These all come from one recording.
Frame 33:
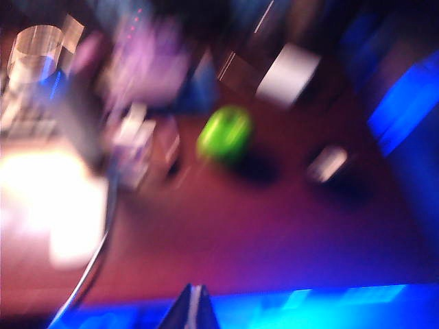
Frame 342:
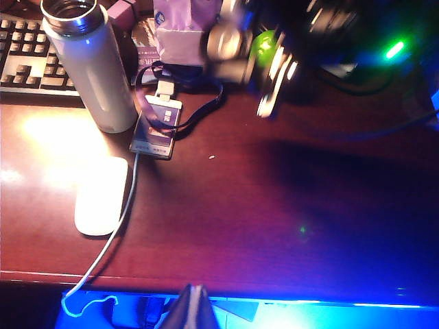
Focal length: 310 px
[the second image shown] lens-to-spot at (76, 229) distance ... 40.7 cm
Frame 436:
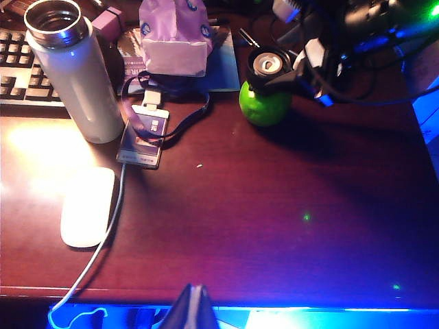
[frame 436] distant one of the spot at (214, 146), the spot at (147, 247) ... The spot at (214, 146)
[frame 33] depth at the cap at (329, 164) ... 51.7 cm
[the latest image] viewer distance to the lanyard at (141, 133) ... 47.8 cm
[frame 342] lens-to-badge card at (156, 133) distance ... 47.4 cm
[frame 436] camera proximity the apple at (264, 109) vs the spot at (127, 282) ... The spot at (127, 282)
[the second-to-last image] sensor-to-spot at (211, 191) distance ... 44.4 cm
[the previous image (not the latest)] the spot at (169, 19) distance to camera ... 47.2 cm
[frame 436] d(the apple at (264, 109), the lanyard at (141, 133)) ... 19.2 cm
